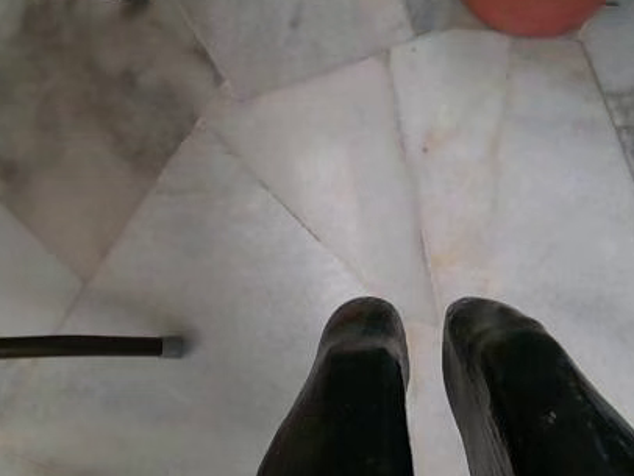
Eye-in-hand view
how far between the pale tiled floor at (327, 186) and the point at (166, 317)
The distance is about 23.8 cm.

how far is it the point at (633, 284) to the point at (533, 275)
Straight line: 10.9 cm.

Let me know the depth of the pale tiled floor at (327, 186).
74.5 cm or so.

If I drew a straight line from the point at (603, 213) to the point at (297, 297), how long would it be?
About 36.1 cm, straight-line.

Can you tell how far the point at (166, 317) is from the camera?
It's 72.1 cm away.

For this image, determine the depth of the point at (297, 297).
The camera is 70.8 cm from the point at (297, 297).

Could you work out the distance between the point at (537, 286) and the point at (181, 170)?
Close to 43.8 cm.

